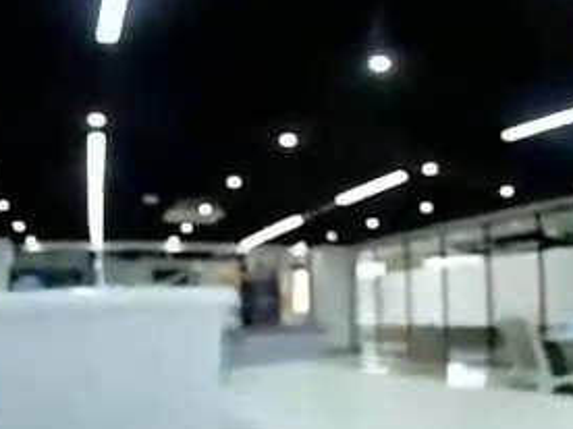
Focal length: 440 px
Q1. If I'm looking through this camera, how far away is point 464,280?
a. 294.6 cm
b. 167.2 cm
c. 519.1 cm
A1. c.

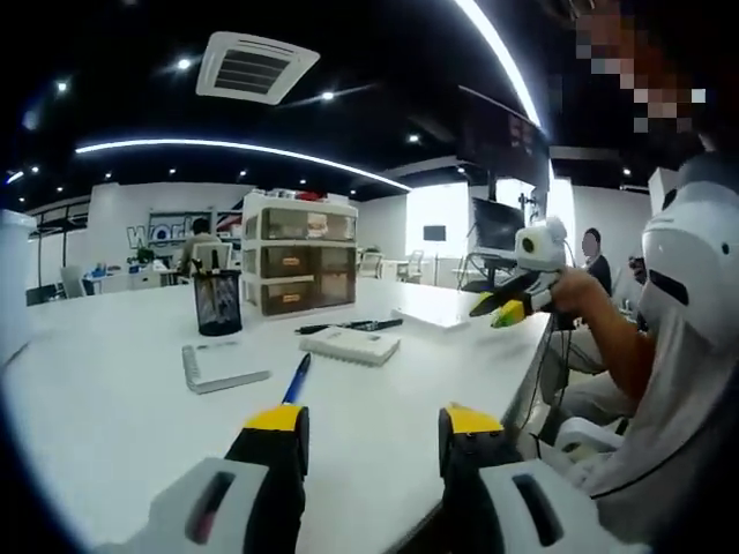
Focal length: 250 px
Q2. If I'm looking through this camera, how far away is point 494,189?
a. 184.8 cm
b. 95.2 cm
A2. b.

